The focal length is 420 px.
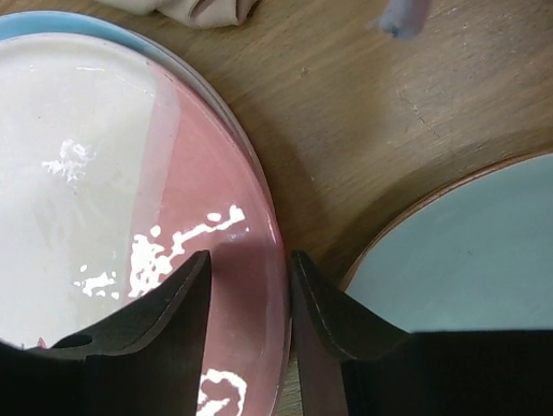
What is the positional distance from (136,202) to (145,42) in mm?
66

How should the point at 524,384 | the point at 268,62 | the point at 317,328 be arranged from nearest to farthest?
the point at 524,384, the point at 317,328, the point at 268,62

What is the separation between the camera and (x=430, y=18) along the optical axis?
0.522 feet

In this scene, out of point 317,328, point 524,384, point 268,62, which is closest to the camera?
point 524,384

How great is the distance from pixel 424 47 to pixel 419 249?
7.7 centimetres

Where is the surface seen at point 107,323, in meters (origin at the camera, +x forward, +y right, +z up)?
(0.085, -0.035, -0.024)

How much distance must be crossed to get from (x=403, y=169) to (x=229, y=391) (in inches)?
4.65

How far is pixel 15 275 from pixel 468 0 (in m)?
0.230

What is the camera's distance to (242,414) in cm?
17.9

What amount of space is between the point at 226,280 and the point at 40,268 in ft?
0.309

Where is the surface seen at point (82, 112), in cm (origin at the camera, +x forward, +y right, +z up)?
(18.0, -8.4, 4.1)

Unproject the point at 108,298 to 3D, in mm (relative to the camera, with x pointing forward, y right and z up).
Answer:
(190, -77, -41)

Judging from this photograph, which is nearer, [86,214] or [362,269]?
[362,269]

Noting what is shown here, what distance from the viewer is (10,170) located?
19.3cm

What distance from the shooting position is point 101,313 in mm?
192

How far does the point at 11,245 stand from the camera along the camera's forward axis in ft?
0.649

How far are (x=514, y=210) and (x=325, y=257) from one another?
0.072 meters

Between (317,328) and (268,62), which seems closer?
(317,328)

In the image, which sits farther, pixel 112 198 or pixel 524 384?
pixel 112 198

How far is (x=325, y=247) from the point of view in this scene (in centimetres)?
17.8

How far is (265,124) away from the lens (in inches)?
7.00

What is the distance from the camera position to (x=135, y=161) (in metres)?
0.177

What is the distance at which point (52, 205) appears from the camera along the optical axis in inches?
7.50
